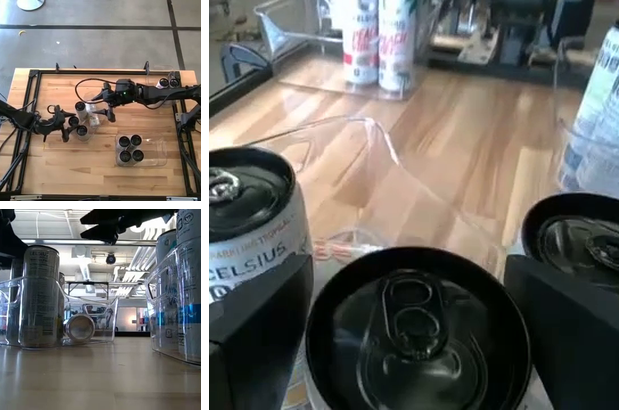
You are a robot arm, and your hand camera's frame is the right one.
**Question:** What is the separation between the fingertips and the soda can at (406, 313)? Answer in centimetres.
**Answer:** 1.2 cm

